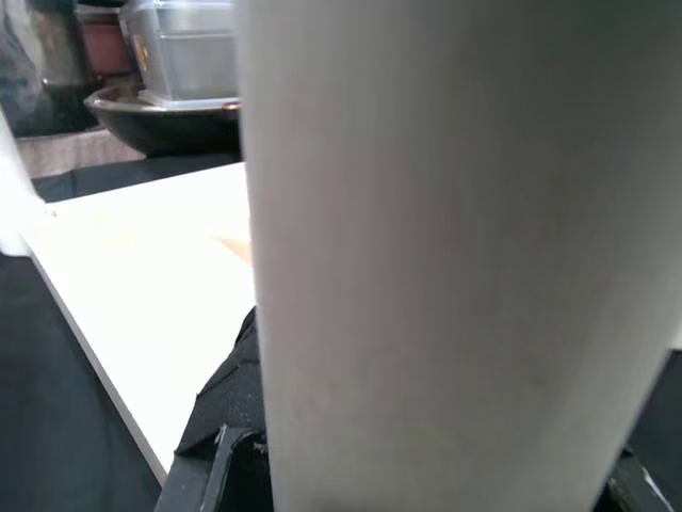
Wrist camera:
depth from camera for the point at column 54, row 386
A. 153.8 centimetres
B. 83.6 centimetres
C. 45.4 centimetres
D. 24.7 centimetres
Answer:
D.
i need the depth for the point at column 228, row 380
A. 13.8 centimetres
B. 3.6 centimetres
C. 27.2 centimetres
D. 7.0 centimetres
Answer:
D.
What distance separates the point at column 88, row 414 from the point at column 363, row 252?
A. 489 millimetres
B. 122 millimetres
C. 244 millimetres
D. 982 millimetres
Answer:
C.
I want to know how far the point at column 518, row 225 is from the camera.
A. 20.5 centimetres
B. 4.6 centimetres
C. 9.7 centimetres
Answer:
B.
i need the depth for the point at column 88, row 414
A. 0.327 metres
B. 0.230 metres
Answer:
B.
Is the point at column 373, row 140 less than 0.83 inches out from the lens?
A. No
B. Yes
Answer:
A.
